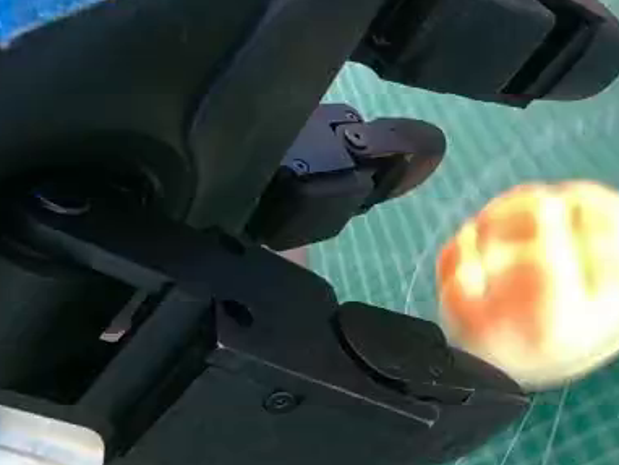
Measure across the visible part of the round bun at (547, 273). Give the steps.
Real span ≈ 6.8 cm
Edge pixels: (487, 204), (617, 355)
Span in the image = √((617 − 487)² + (355 − 204)²) = 199 px
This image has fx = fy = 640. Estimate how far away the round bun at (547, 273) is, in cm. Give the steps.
Distance = focal length × real span ÷ span in the image = 640 × 6.8 ÷ 199 = 21.9 cm
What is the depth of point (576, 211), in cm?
21.5
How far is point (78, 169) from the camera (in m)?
0.06
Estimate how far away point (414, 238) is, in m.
0.31
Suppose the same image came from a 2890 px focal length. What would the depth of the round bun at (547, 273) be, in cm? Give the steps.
Distance = focal length × real span ÷ span in the image = 2890 × 6.8 ÷ 199 = 98.8 cm
